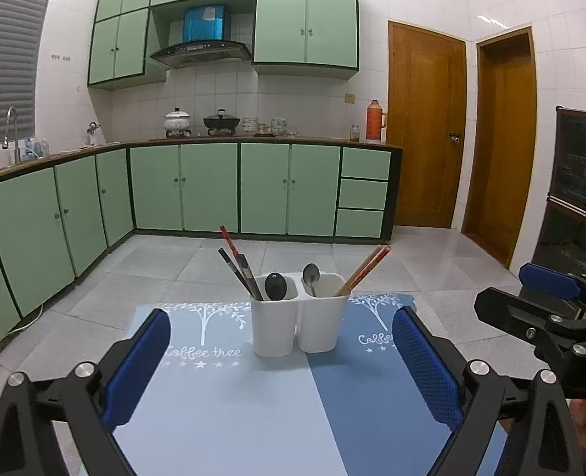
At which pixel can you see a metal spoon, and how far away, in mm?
(311,275), 450 mm

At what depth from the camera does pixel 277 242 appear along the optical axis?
216.3 cm

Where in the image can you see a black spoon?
(275,285)

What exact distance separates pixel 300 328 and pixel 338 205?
1705 mm

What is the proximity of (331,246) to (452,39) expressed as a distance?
2433 millimetres

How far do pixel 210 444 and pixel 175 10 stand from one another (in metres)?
2.765

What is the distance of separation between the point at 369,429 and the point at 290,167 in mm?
1827

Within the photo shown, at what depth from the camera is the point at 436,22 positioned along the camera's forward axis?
6.204 feet

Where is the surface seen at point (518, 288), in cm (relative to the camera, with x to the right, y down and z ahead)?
(165.9, 38.0, 155.5)

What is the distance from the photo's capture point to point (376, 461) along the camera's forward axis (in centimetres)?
25.8

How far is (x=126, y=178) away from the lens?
1.932 m

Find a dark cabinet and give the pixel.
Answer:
(584, 193)

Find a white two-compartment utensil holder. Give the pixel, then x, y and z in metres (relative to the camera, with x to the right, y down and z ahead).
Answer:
(298, 316), at (0.009, 0.122, 0.423)

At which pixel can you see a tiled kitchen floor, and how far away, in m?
[442,266], 1.871 m

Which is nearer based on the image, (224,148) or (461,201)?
(224,148)

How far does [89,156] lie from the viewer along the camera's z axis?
1418 mm

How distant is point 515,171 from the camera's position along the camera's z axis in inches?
73.21

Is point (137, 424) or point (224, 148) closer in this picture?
point (137, 424)

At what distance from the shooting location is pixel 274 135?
1.988 metres

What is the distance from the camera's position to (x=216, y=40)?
5.429ft

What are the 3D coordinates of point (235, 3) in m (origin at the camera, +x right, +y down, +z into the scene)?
(-0.450, -1.932, 1.692)

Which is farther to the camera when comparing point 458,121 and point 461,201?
point 461,201

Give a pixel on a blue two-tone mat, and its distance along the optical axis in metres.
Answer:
[235, 422], 0.311 metres
